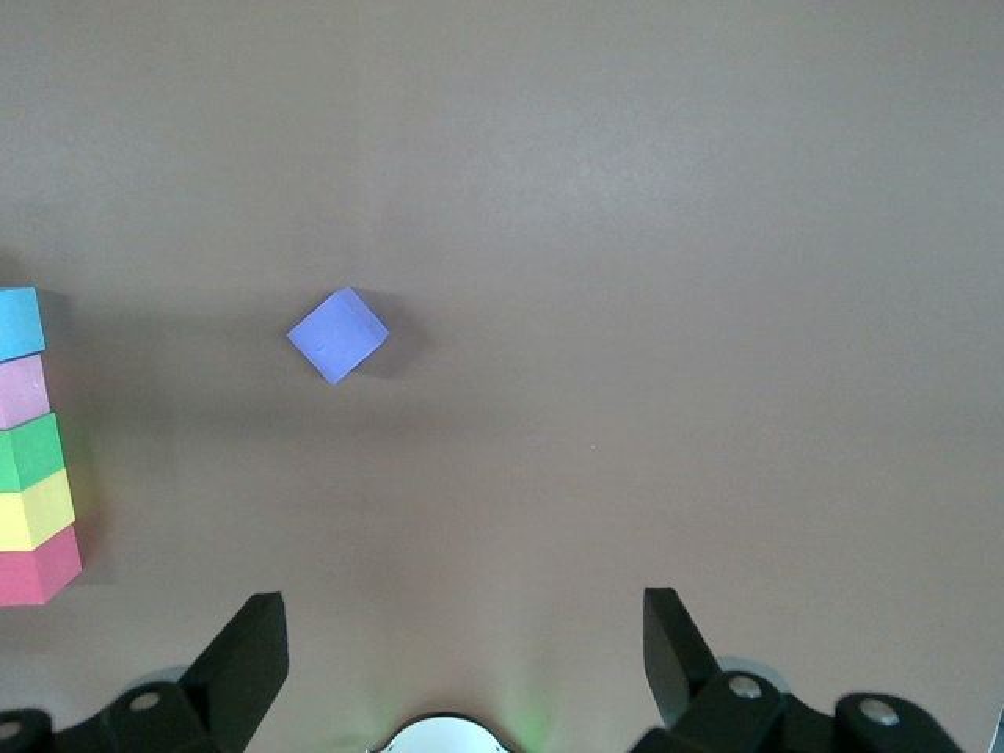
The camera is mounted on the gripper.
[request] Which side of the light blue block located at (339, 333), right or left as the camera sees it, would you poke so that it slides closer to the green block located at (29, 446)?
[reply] right
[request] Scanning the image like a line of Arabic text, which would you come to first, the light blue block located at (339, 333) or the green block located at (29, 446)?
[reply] the light blue block
